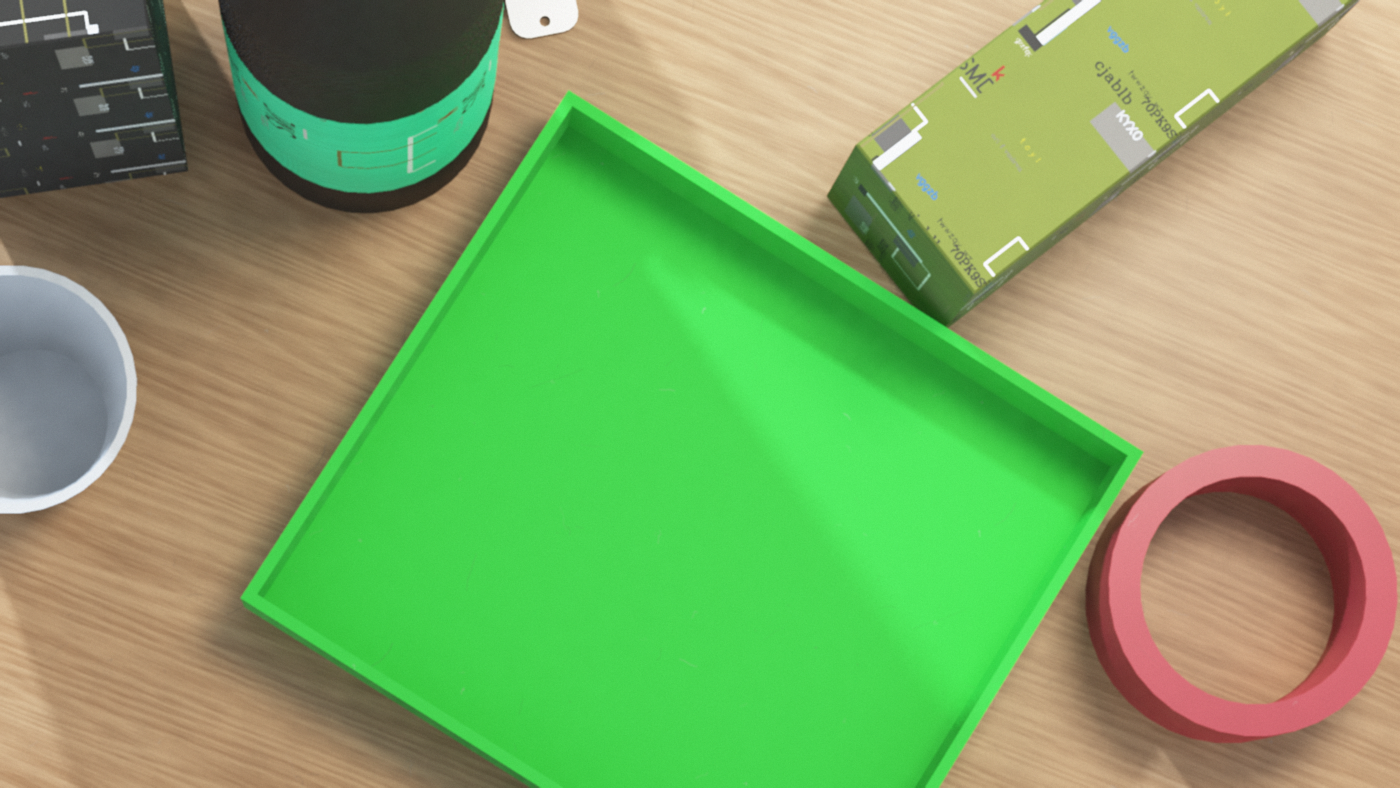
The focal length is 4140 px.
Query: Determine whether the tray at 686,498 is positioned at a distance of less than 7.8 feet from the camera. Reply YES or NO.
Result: YES
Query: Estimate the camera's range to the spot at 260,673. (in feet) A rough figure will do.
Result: 5
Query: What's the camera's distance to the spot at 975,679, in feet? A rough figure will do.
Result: 5
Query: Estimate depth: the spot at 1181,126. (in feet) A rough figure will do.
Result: 4
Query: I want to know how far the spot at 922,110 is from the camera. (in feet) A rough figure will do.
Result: 4
